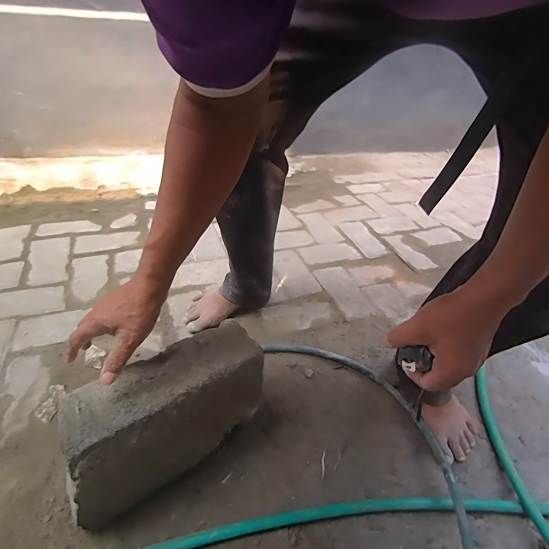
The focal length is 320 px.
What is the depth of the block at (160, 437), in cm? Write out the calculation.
Endpoints: (67, 477), (261, 348)
True size ~ 36.5 cm
Size in pixels = sqrt((261 - 67)**2 + (477 - 348)**2) = 233 px
Distance from the camera = focal length * true size / size in pixels = 320 * 36.5 / 233 = 50.1 cm
